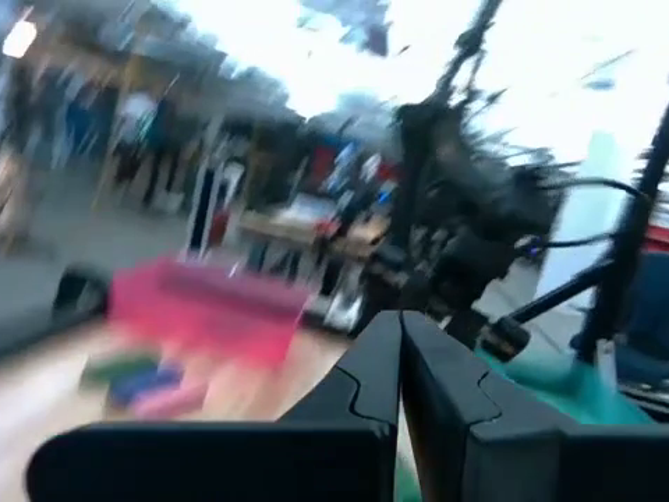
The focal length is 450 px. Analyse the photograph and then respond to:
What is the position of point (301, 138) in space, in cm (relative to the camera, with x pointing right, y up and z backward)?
(-27.9, 98.0, -398.7)

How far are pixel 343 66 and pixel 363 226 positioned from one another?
7.608ft

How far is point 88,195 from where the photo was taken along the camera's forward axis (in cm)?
433.0

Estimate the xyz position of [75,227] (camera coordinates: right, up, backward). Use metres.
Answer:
(-2.299, 0.204, -4.150)

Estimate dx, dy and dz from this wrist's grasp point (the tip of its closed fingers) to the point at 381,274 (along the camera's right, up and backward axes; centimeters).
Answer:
(6.1, -1.8, -62.8)

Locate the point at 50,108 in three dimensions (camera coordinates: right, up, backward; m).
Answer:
(-2.393, 1.209, -3.951)

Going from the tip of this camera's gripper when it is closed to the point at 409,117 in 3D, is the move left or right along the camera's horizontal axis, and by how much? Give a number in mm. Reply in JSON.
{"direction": "right", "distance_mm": 102}

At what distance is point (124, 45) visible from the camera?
4124 mm

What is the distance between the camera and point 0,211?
365.5 centimetres

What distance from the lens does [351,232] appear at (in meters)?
1.97

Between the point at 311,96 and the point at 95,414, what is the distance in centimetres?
380.4

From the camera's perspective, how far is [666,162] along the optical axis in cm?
65.9

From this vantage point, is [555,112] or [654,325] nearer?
[654,325]

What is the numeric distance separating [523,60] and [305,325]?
350.4cm

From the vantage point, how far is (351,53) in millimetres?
3803

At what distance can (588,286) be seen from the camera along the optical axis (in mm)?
719

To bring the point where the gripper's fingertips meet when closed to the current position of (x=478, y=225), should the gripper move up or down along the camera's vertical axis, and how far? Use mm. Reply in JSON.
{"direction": "up", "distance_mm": 47}

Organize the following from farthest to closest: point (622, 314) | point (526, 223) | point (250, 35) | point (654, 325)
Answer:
point (250, 35) > point (654, 325) > point (622, 314) > point (526, 223)

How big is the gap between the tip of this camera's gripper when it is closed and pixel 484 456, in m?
0.06

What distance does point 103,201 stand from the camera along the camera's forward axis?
4416 mm

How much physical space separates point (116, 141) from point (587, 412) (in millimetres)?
4544

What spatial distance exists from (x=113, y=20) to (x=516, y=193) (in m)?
4.61

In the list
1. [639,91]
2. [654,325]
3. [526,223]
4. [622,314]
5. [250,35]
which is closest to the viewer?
[526,223]

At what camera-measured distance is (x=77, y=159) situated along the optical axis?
4.22 meters

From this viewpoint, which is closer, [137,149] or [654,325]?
[654,325]

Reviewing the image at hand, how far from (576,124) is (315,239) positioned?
106.21 inches

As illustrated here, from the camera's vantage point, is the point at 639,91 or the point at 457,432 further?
the point at 639,91
